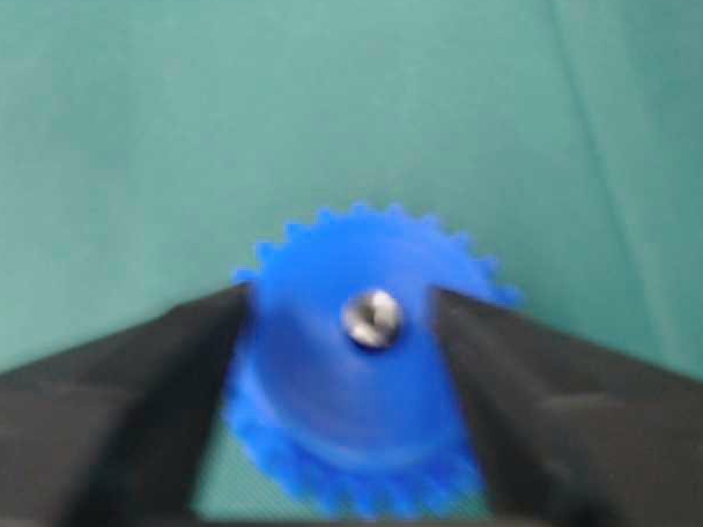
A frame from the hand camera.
Point x=494, y=94 — depth (inches)? Answer: 9.7
Let me know whether point x=30, y=26 is farther from the camera than 5 inches. (Y/N) Answer: Y.
How far does point x=494, y=94 sit from point x=39, y=302 (inches)? Answer: 6.1
What is the depth value of point x=559, y=179 (inches)? Answer: 9.3
